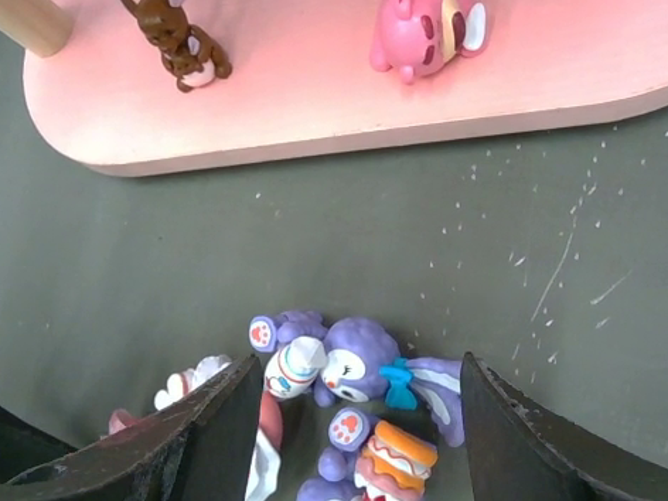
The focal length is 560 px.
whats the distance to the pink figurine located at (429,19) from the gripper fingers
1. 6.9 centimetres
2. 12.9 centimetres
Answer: 2.
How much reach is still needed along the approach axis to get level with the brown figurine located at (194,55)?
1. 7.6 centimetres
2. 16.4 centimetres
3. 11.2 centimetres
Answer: 2.
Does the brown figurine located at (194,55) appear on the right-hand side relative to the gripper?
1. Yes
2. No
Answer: 2.
